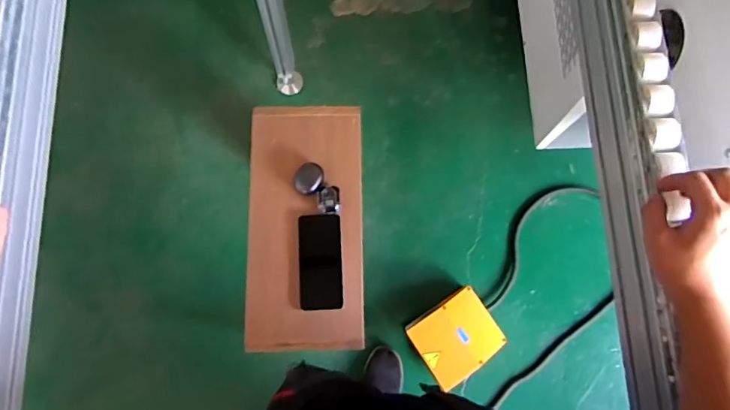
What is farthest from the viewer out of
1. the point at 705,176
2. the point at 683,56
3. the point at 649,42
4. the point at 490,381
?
the point at 490,381

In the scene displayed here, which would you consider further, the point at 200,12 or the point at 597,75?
the point at 200,12

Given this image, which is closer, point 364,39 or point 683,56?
point 683,56

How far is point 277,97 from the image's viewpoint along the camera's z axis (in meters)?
1.437

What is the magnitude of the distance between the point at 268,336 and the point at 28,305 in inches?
13.32

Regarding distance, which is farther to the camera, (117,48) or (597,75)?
(117,48)

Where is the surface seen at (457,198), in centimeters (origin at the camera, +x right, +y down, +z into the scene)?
(25.2, -1.8, 136.5)

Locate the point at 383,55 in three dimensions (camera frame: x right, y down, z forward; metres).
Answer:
(0.053, -0.433, 1.439)

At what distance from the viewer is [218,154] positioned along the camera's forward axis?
4.520ft

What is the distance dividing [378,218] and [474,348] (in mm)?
410

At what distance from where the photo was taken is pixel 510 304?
50.33 inches

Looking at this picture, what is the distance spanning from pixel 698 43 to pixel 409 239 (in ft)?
2.580

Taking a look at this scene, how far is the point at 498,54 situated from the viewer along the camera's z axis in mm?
1463

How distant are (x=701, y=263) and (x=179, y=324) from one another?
116.8cm

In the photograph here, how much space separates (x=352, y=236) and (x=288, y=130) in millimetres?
220

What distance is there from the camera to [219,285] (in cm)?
127.1

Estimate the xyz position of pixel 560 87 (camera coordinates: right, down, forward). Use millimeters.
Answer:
(440, -264, 1120)

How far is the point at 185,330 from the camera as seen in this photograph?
1271 mm

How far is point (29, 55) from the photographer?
1.877 feet

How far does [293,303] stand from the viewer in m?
0.808

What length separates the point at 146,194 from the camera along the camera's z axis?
137.2cm

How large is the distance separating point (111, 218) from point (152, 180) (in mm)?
152

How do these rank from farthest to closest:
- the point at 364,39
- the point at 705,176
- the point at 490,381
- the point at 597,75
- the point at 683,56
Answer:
the point at 364,39 → the point at 490,381 → the point at 683,56 → the point at 597,75 → the point at 705,176
